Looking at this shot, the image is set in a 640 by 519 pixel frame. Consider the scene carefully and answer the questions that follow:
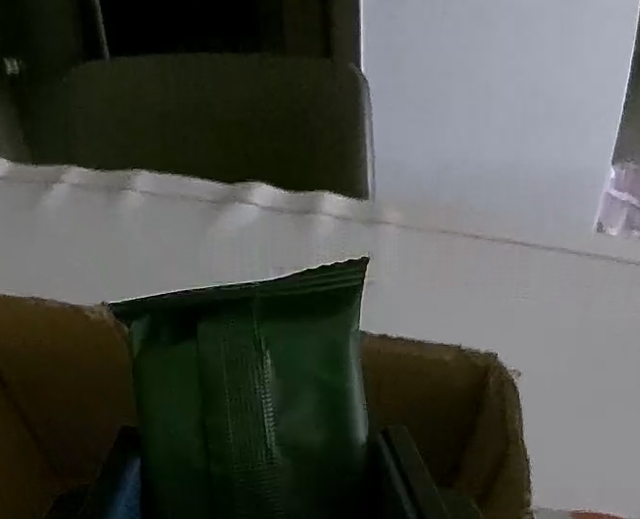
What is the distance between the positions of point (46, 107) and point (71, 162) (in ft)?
4.028

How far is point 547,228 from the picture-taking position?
0.518 m

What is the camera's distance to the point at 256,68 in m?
0.585

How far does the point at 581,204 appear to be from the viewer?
133.1 cm

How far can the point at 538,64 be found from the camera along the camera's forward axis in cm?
115.0

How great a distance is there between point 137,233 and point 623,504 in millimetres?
451

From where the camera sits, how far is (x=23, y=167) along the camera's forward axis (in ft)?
2.064

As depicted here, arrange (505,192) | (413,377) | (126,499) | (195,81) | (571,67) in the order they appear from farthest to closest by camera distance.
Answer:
(505,192) > (571,67) > (195,81) > (413,377) > (126,499)

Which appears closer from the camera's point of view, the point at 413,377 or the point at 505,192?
the point at 413,377

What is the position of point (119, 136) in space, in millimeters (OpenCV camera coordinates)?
(-221, -139, 623)

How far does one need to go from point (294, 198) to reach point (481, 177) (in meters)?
0.897

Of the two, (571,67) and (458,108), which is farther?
(458,108)

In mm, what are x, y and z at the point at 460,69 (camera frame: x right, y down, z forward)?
(306, -407, 1202)

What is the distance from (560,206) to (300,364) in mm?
1373

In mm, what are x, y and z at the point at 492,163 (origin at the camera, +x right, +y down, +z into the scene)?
(403, -224, 1322)

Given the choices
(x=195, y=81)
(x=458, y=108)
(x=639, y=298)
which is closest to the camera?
(x=639, y=298)

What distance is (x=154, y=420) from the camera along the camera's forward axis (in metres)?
0.107

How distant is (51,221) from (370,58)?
0.881m

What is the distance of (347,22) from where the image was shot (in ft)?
3.915

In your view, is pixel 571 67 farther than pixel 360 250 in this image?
Yes

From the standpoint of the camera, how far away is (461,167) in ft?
4.412

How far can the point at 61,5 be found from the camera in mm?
1428

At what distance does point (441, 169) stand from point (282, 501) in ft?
4.330
